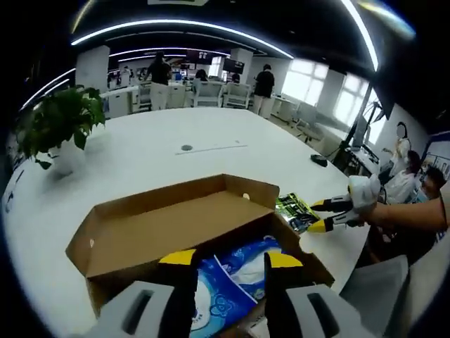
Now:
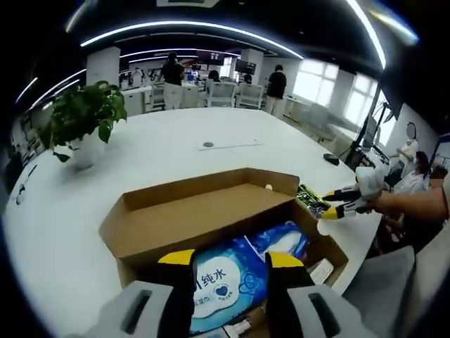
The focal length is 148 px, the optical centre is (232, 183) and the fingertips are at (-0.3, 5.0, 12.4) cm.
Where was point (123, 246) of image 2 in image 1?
[92, 265]
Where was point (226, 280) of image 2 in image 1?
[196, 302]
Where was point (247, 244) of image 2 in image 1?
[217, 265]
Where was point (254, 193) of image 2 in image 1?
[231, 203]
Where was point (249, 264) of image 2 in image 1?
[219, 286]
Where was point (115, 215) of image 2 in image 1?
[84, 231]
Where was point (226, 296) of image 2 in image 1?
[196, 318]
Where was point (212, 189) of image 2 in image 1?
[186, 199]
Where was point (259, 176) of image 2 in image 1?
[235, 184]
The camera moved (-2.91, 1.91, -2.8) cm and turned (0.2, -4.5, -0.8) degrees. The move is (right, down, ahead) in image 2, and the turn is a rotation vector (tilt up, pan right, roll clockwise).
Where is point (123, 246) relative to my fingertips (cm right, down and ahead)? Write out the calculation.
In image 1: (92, 265)
Lens distortion: too large to triangulate
Estimated depth ≈ 13.9 cm
Right of the camera ≈ -13.9 cm
Down from the camera ≈ 8.1 cm
Offset = (right, down, depth) - fingertips = (-13.9, 8.1, 13.9) - (-0.3, 5.0, 12.4) = (-13.6, 3.1, 1.5) cm
Would the fingertips close on that exact spot? no
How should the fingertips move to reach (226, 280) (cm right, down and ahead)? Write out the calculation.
In image 1: (196, 302)
Lens distortion: too large to triangulate
Estimated depth ≈ 16.9 cm
Right of the camera ≈ -0.8 cm
Down from the camera ≈ 13.0 cm
Offset = (right, down, depth) - fingertips = (-0.8, 13.0, 16.9) - (-0.3, 5.0, 12.4) = (-0.5, 8.0, 4.5) cm
Would the fingertips close on that exact spot? no
